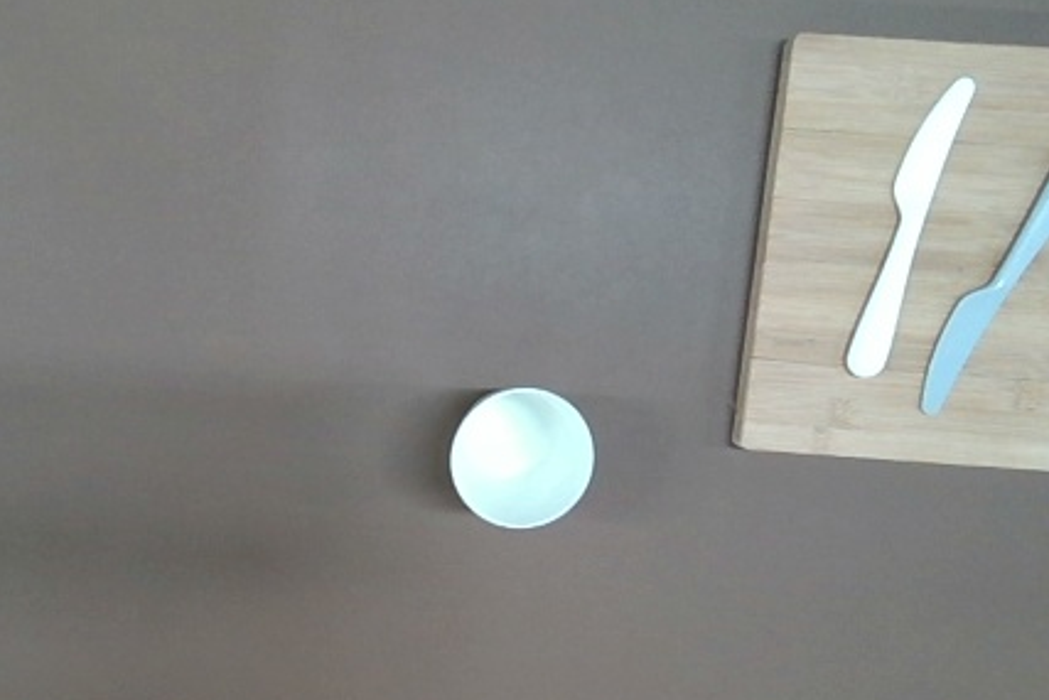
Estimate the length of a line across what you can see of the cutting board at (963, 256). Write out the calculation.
Physical size ≈ 24.1 cm
Edges: (950, 464), (977, 44)
Size in the image = sqrt((977 - 950)^2 + (464 - 44)^2) = 421 px
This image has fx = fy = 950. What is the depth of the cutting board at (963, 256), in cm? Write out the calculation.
Depth = focal length * physical size / size in the image = 950 * 24.1 / 421 = 54.4 cm
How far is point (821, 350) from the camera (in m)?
0.56
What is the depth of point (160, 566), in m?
0.61
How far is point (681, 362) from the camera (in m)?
0.58
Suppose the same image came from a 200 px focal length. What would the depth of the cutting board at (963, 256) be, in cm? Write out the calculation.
Depth = focal length * physical size / size in the image = 200 * 24.1 / 421 = 11.4 cm
